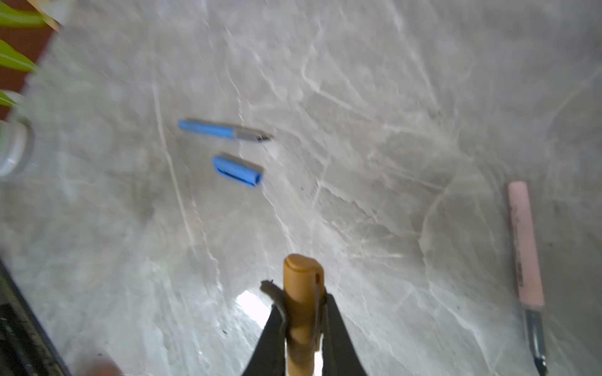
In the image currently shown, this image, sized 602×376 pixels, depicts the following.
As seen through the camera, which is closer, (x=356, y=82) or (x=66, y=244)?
(x=356, y=82)

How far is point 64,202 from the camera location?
11.81 inches

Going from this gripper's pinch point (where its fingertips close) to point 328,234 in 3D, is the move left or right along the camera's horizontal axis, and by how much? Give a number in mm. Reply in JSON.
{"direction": "right", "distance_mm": 27}

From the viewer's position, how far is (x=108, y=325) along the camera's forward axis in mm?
246

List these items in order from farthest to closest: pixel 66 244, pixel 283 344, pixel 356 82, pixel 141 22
1. pixel 141 22
2. pixel 66 244
3. pixel 356 82
4. pixel 283 344

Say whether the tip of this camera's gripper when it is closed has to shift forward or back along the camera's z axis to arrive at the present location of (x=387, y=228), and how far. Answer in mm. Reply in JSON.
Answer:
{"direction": "forward", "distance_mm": 88}

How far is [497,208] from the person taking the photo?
0.164 m

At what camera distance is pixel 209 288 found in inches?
8.63

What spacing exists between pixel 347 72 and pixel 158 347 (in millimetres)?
334

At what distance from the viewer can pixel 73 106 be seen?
328mm

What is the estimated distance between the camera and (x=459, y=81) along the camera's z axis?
0.608 feet

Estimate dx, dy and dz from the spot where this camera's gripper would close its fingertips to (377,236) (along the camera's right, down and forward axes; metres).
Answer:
(0.068, -0.010, 0.089)

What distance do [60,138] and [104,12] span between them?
202mm

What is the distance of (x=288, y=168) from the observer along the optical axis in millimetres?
216

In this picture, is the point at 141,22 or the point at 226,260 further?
the point at 141,22

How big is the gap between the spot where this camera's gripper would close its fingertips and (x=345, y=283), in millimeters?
103

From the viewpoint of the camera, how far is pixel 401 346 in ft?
0.548

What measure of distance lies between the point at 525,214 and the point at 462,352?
0.105 m

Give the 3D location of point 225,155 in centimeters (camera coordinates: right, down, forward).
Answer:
(-8.5, -3.4, 23.9)

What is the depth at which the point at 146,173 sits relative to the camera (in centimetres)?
26.7

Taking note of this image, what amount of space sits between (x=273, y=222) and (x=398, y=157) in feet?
0.429

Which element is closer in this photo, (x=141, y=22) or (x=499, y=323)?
(x=499, y=323)

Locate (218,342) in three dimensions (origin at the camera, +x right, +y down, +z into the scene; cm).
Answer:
(-8.1, 14.3, 20.8)

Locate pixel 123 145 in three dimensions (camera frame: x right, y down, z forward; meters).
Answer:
(-0.239, -0.053, 0.286)

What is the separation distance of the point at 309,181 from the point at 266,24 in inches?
7.42

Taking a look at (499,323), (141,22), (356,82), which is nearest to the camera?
(499,323)

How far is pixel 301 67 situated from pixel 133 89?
0.247 metres
